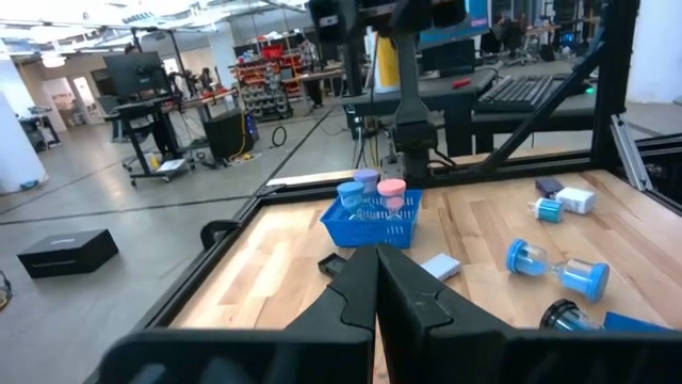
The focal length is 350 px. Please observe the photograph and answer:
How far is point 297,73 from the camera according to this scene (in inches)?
216.06

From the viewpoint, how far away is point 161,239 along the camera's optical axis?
8.995 ft

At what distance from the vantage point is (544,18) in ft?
14.348

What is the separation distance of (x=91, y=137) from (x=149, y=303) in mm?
5018

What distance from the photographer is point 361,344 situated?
0.035 metres

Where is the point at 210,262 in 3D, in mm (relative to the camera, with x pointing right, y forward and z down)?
(-229, 590, 116)

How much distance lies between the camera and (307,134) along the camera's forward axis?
500.9 centimetres

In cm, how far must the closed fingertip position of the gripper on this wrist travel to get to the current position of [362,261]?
2.1

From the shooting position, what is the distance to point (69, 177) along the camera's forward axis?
4.829m

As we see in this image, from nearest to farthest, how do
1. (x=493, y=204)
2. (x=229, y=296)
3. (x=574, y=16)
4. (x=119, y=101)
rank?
(x=229, y=296) < (x=493, y=204) < (x=119, y=101) < (x=574, y=16)

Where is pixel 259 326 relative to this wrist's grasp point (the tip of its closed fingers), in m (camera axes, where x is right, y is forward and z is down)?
(-0.118, 0.330, 0.149)

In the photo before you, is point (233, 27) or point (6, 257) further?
point (233, 27)

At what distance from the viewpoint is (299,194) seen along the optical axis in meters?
0.792

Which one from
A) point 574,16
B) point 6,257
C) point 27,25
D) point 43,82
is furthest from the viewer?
point 43,82

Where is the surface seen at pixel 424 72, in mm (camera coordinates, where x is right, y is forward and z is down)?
(293, 1250, -447)

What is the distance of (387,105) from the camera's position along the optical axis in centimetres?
107.9

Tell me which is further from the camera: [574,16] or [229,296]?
[574,16]

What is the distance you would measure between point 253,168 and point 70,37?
3.518 metres

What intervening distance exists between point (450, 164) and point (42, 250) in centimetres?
296.5

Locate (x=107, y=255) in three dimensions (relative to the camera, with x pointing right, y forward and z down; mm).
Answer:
(-1769, 2550, 450)

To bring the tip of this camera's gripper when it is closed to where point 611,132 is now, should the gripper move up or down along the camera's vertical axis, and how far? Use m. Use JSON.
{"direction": "up", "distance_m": 0.136}

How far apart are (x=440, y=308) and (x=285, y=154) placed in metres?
4.415

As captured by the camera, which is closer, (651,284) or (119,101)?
(651,284)

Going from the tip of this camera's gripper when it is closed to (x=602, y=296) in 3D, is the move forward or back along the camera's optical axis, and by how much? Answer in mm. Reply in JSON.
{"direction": "forward", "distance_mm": 276}

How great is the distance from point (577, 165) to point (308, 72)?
5277mm

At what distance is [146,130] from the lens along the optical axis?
4.161 meters

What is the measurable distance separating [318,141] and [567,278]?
435.2 cm
